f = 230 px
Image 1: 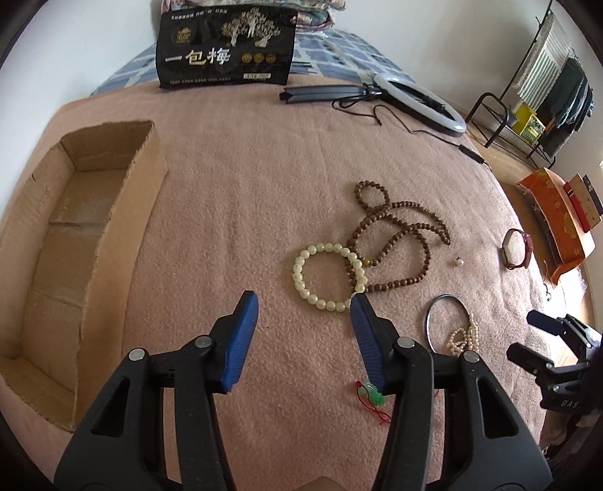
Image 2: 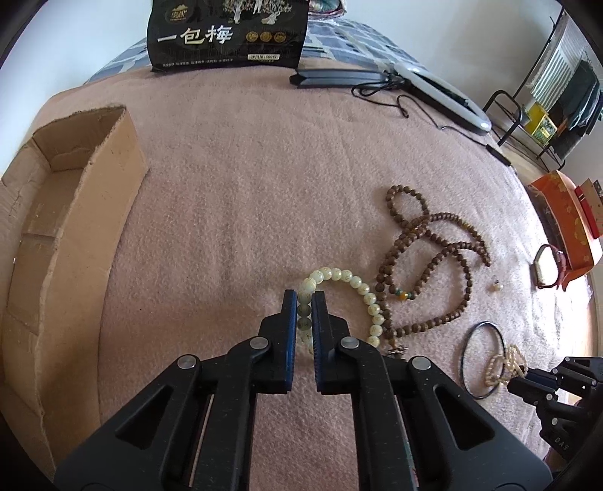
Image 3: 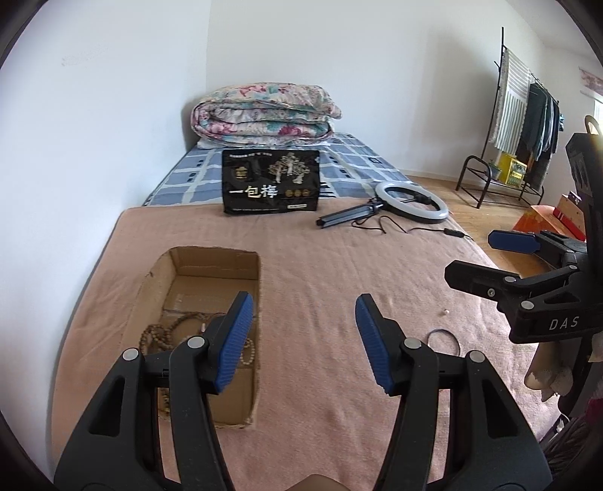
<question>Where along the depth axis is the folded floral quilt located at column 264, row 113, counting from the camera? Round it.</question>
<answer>Roughly 39 inches from the viewpoint.</answer>
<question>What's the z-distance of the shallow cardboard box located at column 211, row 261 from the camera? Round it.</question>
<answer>About 14 inches.</answer>
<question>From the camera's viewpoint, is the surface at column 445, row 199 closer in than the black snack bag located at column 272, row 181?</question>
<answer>no</answer>
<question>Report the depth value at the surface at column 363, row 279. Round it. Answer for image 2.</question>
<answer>I'd say 6 inches.</answer>
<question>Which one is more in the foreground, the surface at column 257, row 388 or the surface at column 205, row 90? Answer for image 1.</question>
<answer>The surface at column 257, row 388 is nearer the lens.</answer>
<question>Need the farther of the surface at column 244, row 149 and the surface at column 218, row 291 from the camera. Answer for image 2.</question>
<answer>That's the surface at column 244, row 149.</answer>
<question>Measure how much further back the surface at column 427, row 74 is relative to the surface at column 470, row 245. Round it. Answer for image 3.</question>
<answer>Roughly 31 inches farther from the camera.</answer>
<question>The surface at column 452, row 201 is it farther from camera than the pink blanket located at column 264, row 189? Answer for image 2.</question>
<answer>yes</answer>
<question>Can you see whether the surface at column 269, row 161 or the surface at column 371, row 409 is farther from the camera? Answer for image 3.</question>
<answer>It's the surface at column 269, row 161.</answer>
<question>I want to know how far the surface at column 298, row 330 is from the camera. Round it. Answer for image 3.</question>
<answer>13 inches, roughly.</answer>
